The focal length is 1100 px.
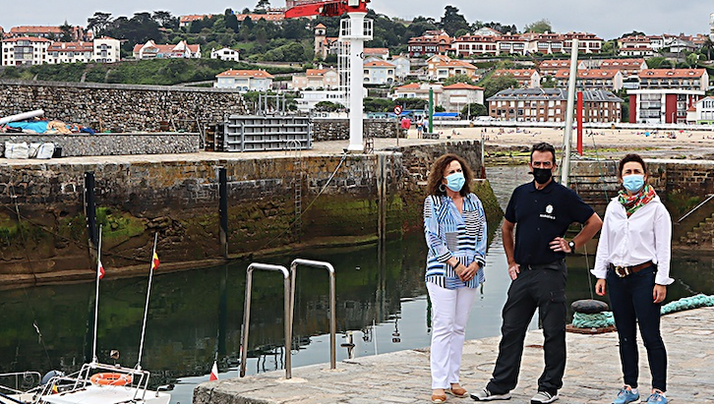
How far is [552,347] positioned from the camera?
21.5ft

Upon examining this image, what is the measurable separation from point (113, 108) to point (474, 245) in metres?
28.3

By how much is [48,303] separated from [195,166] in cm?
591

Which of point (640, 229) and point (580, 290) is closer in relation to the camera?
point (640, 229)

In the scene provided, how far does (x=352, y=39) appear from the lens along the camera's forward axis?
107ft

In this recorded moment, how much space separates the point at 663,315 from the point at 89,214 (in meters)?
14.9

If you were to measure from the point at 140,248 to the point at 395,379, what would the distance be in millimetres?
16890

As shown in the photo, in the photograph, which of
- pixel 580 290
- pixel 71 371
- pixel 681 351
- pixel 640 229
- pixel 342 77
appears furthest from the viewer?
pixel 342 77

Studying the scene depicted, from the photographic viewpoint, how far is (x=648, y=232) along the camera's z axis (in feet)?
20.7

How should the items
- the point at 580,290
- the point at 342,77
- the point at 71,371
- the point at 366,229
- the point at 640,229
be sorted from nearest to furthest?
the point at 640,229, the point at 71,371, the point at 580,290, the point at 366,229, the point at 342,77

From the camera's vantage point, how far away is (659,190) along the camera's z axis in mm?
29020

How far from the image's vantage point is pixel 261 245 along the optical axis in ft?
84.6

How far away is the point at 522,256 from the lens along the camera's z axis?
259 inches

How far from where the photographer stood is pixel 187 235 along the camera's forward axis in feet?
80.0

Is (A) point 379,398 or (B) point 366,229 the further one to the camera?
(B) point 366,229

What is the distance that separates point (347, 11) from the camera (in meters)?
33.5

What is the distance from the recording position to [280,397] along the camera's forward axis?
6.74m

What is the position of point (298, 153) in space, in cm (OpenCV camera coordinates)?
(-156, -128, 2913)

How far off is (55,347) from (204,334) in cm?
254

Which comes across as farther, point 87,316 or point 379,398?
point 87,316

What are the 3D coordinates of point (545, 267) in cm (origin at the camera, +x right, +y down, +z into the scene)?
(111, 39, 652)

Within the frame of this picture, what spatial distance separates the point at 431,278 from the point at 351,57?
1030 inches

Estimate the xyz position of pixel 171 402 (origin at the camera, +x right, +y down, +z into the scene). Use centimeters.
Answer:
(-234, 253, 1382)
